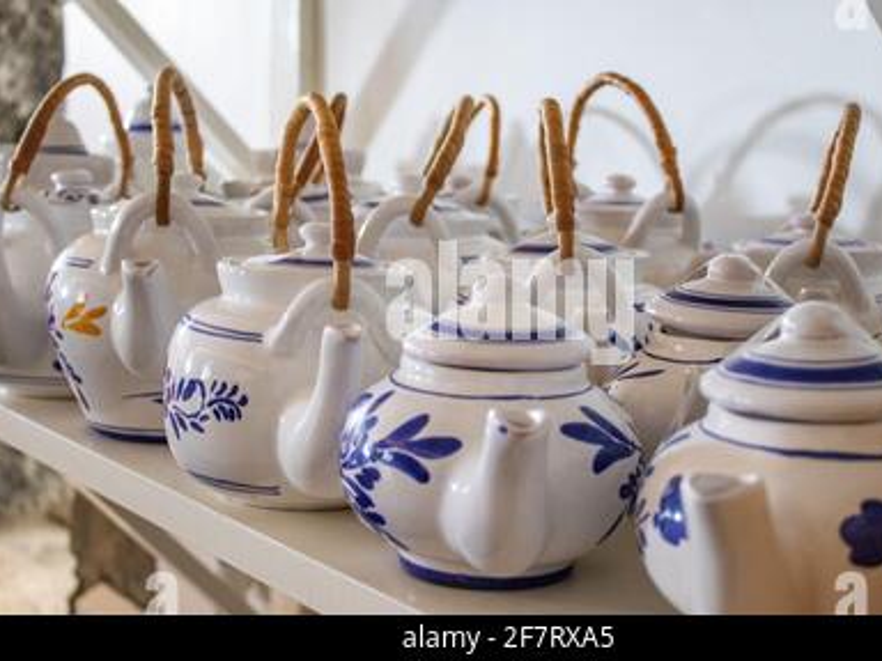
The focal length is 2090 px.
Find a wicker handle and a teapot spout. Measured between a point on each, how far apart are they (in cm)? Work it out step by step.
Wicker handle: at (331, 182), depth ≈ 113.4 cm
Teapot spout: at (322, 416), depth ≈ 112.3 cm
Difference in the image plane ≈ 12.7 cm
Depth difference = 113.4 - 112.3 = 1.1 cm
Total distance = √(difference in the image plane² + depth difference²) = √(12.7² + 1.1²) = 12.7 cm
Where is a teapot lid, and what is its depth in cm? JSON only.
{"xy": [816, 372], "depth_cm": 94.4}
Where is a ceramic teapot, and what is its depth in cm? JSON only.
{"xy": [490, 446], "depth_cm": 97.4}
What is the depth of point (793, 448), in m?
0.938
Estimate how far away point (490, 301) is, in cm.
104.7
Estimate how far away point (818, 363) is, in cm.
94.5
